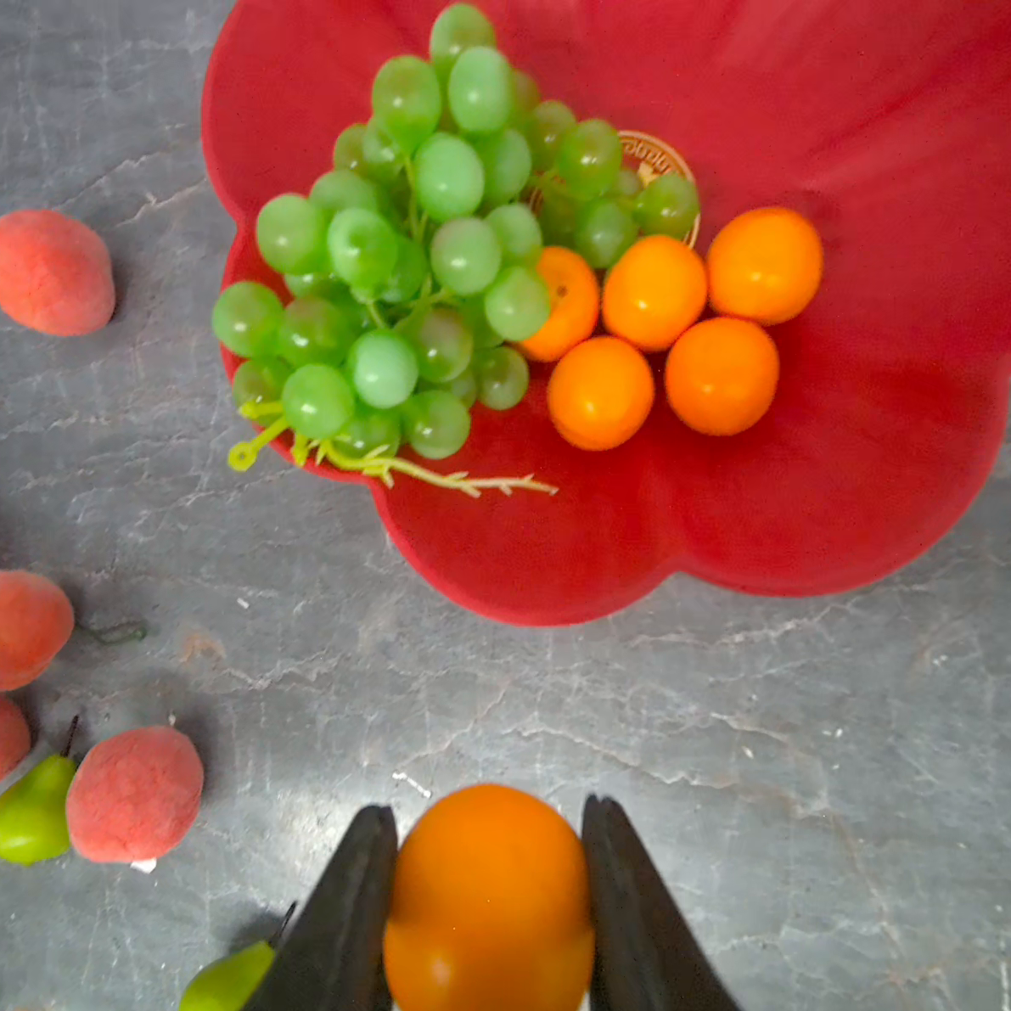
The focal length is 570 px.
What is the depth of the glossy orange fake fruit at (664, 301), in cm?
16.6
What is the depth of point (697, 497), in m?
0.17
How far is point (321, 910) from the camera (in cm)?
7.0
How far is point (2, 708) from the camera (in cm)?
22.9
